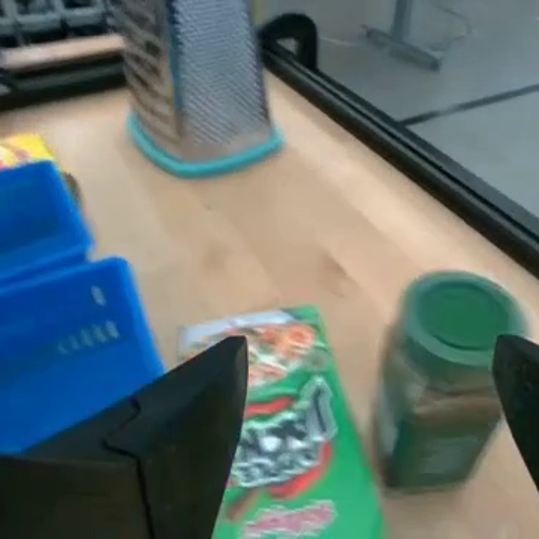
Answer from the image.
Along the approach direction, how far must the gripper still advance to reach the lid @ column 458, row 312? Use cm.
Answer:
Around 5.7cm to go.
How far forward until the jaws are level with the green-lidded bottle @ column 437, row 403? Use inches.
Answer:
I'd say 1.9in.
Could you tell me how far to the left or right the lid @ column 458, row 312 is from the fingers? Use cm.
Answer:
For the lid @ column 458, row 312: 3.6cm to the right.
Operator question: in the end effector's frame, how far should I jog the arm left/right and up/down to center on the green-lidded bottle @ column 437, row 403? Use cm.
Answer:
Move 3.0cm to the right and 4.8cm down.
